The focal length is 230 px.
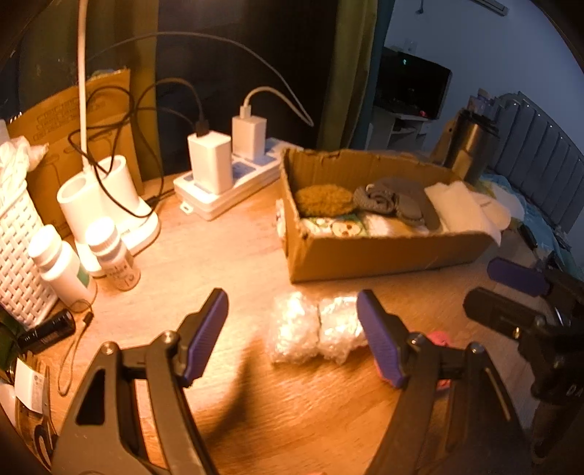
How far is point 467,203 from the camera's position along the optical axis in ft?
0.589

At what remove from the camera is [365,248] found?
0.498 ft

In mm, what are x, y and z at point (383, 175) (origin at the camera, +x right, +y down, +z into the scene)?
(117, -76, 254)

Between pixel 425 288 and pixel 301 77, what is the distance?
32.52 inches

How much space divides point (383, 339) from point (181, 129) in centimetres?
48.5

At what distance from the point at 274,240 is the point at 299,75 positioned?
76.2 cm

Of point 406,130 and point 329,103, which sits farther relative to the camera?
point 406,130

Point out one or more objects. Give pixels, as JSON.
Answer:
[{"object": "clear crinkly bag", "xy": [314, 328]}]

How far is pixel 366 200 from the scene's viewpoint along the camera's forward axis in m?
0.213

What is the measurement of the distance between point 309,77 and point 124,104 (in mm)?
771

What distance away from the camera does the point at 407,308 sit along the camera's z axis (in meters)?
0.180

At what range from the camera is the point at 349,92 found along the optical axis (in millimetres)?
695

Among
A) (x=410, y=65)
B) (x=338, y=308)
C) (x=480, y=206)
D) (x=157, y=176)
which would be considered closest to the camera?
(x=338, y=308)

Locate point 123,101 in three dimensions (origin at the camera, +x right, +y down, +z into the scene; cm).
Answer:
(-18.2, -14.7, 15.9)

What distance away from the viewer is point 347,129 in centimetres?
85.7

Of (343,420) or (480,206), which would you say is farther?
(480,206)

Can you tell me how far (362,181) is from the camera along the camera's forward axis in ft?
0.840

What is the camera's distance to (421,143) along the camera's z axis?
148.1 centimetres
